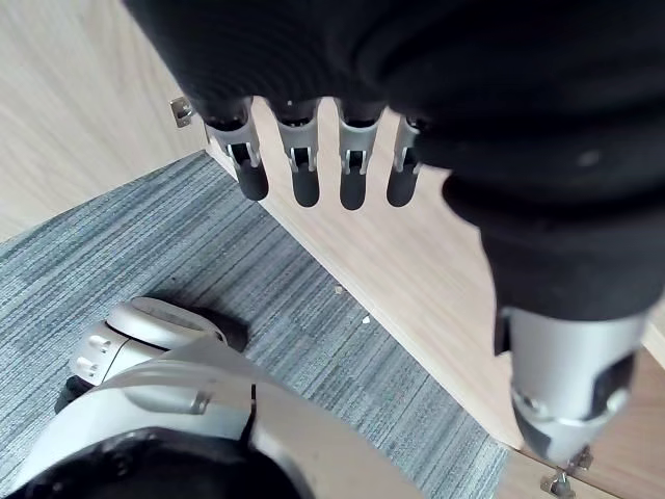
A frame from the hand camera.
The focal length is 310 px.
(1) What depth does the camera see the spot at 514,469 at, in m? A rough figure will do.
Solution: 0.58 metres.
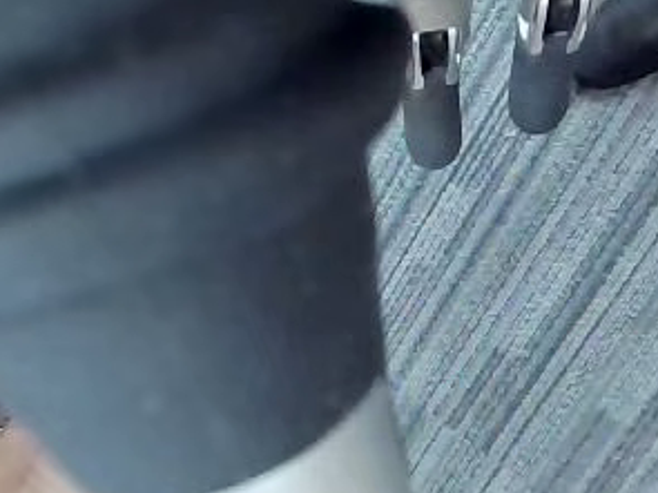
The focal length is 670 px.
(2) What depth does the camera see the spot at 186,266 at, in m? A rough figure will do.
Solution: 0.05 metres.
